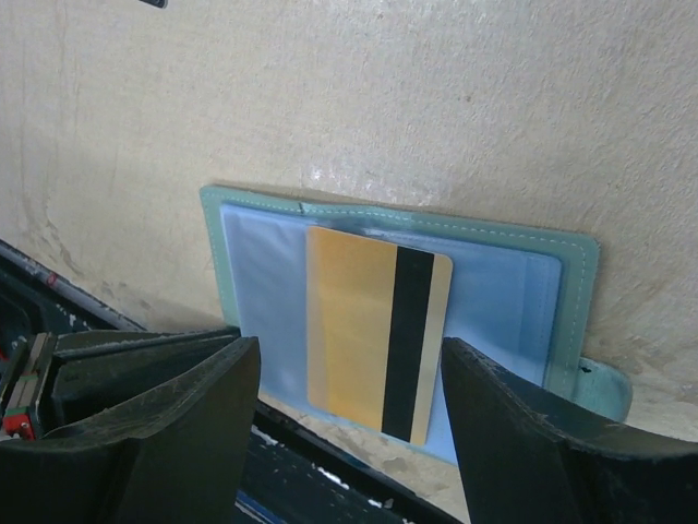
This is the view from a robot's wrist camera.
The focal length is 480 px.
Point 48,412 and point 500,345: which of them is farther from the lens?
Point 48,412.
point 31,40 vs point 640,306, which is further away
Point 31,40.
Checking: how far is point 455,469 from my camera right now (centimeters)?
19.7 cm.
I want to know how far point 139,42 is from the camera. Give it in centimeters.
20.3 cm.
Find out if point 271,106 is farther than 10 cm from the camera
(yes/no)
Yes.
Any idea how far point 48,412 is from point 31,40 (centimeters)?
18.6 cm.
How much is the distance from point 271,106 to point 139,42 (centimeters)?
7.4 cm.
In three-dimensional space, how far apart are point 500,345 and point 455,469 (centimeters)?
7.3 cm.
